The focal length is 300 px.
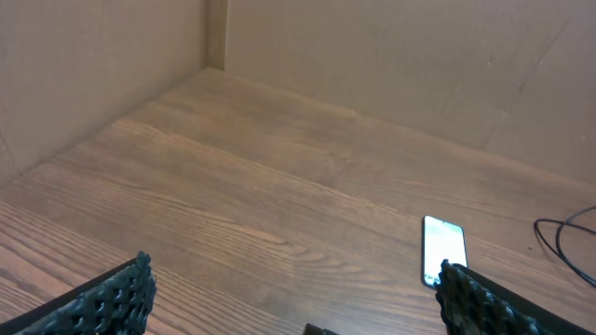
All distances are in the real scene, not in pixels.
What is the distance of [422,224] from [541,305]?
0.217m

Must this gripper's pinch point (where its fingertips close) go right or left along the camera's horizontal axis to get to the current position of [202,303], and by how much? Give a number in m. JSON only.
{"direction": "left", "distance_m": 0.127}

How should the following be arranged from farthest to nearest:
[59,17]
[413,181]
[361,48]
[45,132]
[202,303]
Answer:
[361,48], [413,181], [45,132], [59,17], [202,303]

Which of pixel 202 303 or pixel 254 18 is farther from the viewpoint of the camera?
pixel 254 18

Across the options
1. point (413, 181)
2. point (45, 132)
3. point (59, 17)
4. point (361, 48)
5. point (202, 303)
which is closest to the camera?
point (202, 303)

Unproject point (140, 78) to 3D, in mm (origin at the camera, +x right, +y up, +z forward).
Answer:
(-379, 214, 716)

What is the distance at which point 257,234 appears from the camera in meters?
0.499

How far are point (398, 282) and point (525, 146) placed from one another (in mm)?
632

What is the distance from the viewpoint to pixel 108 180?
53.5 cm

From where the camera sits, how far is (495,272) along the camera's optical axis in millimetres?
523

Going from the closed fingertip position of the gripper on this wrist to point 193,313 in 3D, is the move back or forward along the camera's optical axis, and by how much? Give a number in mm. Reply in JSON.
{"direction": "forward", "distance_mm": 293}

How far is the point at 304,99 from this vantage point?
2.986 ft

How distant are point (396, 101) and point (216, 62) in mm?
564

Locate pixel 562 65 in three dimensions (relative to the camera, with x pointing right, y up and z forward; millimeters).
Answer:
(614, 240, 699)

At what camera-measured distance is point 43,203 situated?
47.4cm

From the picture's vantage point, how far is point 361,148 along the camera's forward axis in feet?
2.470

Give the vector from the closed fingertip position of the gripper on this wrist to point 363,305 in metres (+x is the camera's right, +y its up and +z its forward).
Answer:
(0.094, -0.165, 0.340)

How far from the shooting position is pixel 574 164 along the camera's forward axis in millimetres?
816

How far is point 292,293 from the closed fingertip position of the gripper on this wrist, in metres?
0.366

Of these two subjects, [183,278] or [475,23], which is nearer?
[183,278]

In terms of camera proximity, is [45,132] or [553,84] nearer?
[45,132]

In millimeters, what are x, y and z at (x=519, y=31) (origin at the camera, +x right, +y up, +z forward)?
(504, 315, 686)

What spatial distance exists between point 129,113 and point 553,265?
93.8 centimetres

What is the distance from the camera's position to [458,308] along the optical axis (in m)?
0.087

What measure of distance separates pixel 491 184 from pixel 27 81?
95.1cm

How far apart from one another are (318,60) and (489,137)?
0.526 meters

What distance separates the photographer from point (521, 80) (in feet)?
2.426
